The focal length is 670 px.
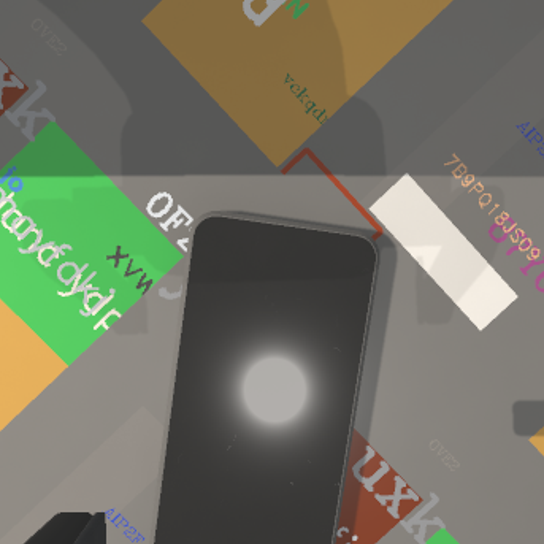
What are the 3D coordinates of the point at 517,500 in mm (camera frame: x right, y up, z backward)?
(101, -94, -272)

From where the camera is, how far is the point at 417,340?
0.266 m

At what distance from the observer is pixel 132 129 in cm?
25.7

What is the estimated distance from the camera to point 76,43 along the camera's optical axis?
9.99 inches

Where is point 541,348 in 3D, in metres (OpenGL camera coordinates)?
(0.108, -0.031, -0.268)

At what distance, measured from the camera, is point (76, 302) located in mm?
261

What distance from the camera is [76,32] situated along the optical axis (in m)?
0.253

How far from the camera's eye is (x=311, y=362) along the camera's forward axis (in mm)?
257

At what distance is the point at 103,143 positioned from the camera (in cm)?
25.7

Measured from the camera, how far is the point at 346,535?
10.67 inches

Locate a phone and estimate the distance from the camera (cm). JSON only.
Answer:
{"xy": [260, 408], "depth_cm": 25.8}
